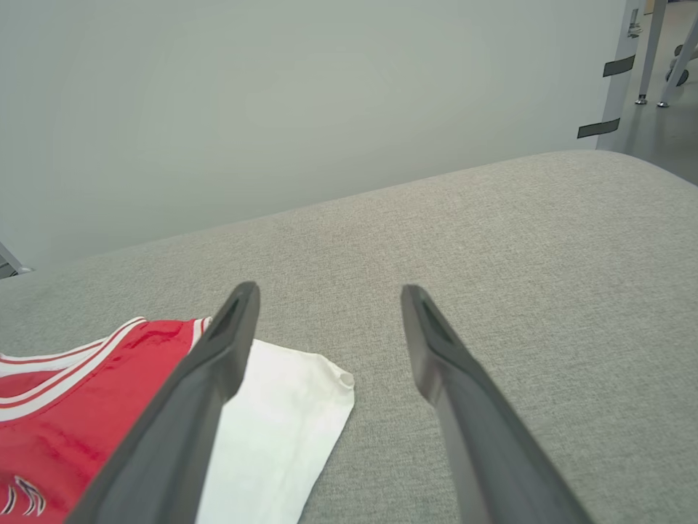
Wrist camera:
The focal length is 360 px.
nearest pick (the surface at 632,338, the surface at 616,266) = surface at 632,338
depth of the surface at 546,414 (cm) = 19.1
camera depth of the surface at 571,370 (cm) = 20.7
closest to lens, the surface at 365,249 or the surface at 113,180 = surface at 365,249
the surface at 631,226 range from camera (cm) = 29.7
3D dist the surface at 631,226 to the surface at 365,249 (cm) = 21.2
